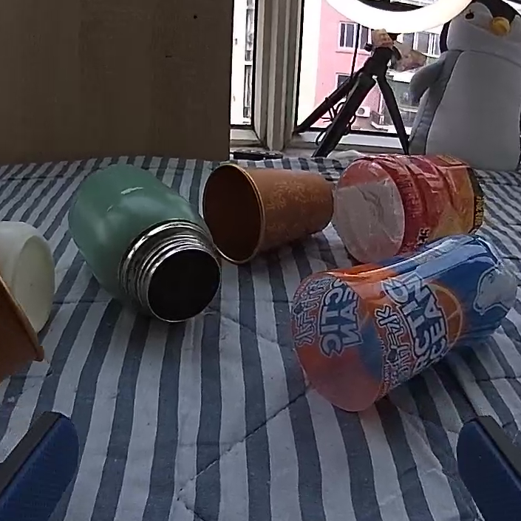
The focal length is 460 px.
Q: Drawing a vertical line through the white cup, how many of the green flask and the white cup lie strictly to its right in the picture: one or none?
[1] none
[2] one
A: [2] one
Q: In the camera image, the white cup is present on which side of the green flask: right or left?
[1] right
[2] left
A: [2] left
